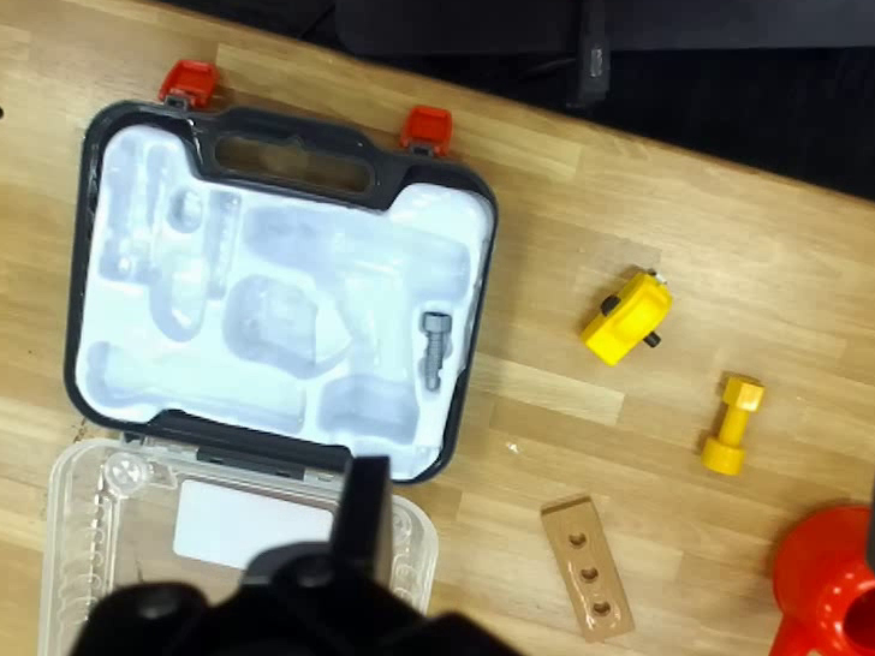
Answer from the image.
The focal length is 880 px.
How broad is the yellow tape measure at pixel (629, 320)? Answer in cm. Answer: 4.6 centimeters
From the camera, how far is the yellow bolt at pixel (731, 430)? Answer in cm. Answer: 62.9 centimeters
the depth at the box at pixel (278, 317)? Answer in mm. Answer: 612 millimeters
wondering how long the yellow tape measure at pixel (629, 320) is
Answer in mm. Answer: 65 millimeters
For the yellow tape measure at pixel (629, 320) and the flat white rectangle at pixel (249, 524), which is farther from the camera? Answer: the flat white rectangle
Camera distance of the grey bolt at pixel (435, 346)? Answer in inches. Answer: 23.8 inches
